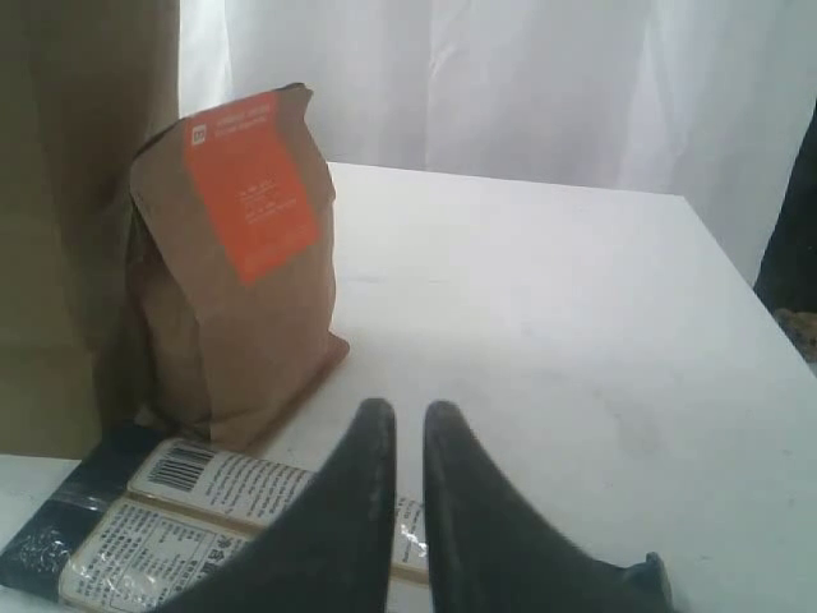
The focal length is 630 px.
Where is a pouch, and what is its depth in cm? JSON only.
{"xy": [236, 256], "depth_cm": 31.3}
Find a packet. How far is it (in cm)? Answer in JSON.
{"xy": [180, 512], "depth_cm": 29.2}
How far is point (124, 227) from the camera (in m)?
0.313
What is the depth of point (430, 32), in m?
0.736
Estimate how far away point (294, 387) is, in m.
0.377
